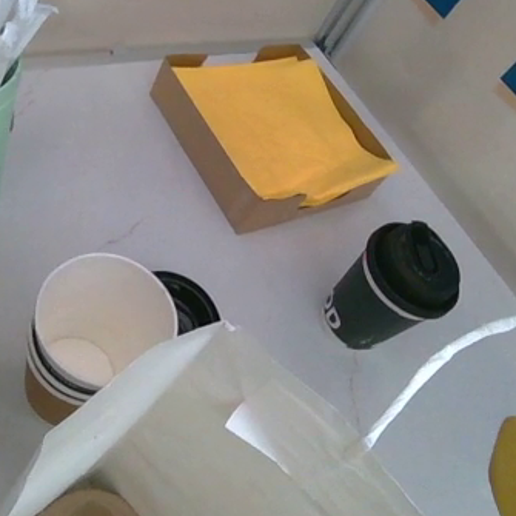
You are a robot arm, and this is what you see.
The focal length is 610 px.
Q1. Which side of centre would the black lid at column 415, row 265 appear on in a copy of this photo wrongly mirrored left-to-right once, left or right?
A1. Left.

Q2. What sign is the black lid's horizontal offset from centre if leftward counts as positive, negative or positive?
A2. Negative.

